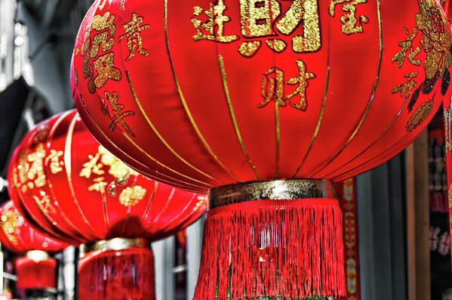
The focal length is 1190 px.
**Can you see whether the metal ring at lantern base at (271,191) or point (146,232) is farther from the camera? Reply in plain English.**
Of the metal ring at lantern base at (271,191) and point (146,232), the more distant from the viewpoint is point (146,232).

**Not the pixel distance, the real one: how far is the metal ring at lantern base at (271,191) from the red fringe tassel at (272,250)? Give it in metres. Reply in plain English.**
Measured point to point, the metal ring at lantern base at (271,191) and the red fringe tassel at (272,250) are 0.07 m apart.

**Work out how far the red fringe tassel at (272,250) is from the camera's viewpoint. Give it in metres. Reply in plain English.**
The distance from the camera to the red fringe tassel at (272,250) is 1.27 m.

**In this picture, how far from the camera is point (288,156)? Give it in metres. Reply in plain English.**
In this image, the depth of point (288,156) is roughly 1.26 m.

